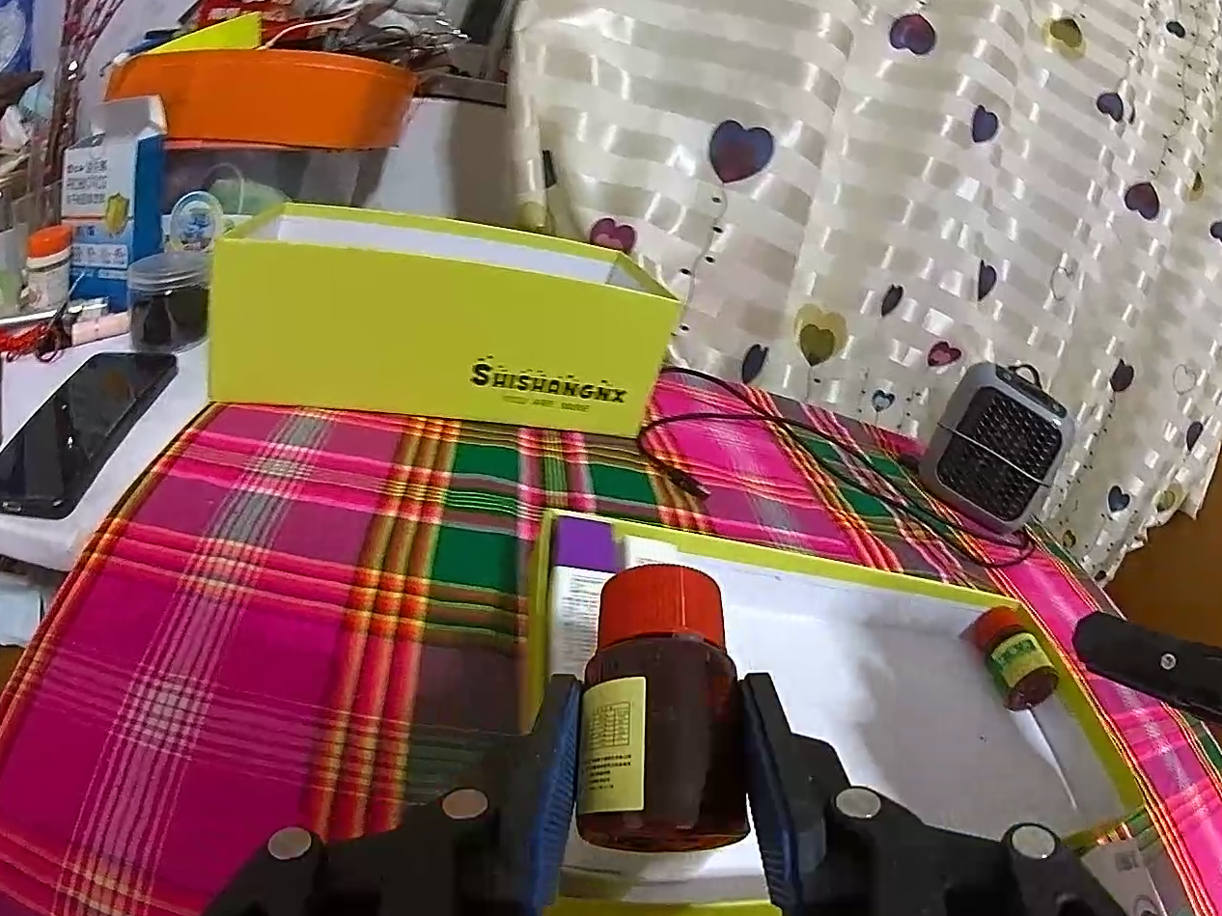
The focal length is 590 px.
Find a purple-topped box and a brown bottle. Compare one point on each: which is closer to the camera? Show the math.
Purple-topped box: pixel (583, 553), depth: about 20.9 cm
Brown bottle: pixel (663, 756), depth: about 9.9 cm
Compare the depths: 9.9 < 20.9
Answer: brown bottle
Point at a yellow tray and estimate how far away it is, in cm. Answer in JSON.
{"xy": [1105, 755], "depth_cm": 22.8}
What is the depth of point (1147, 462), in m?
0.82
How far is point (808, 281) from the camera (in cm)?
64.7
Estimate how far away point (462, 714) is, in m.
0.18
